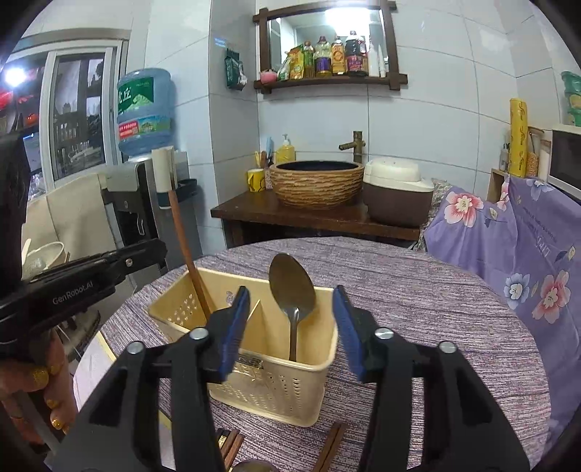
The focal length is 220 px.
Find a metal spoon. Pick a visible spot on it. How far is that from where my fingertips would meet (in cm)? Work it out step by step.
Where the fingertips would meet: pixel (293, 296), depth ≈ 12.9 cm
Metal spoon: pixel (292, 287), depth ≈ 17.0 cm
Forward = object depth - fingertip depth = 17.0 - 12.9 = 4.1 cm
Right of the fingertips ≈ 0.0 cm
Down from the fingertips ≈ 0.4 cm
Straight-line distance = √(forward² + right² + down²) = √(4.1² + 0.0² + 0.4²) = 4.1 cm
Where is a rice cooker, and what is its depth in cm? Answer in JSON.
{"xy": [396, 188], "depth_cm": 56.8}
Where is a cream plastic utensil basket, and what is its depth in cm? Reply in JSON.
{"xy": [275, 389], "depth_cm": 13.5}
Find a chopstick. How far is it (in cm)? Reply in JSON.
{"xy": [185, 247], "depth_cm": 18.6}
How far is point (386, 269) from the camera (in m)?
0.43
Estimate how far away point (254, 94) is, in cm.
103.0
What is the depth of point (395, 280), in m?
0.40
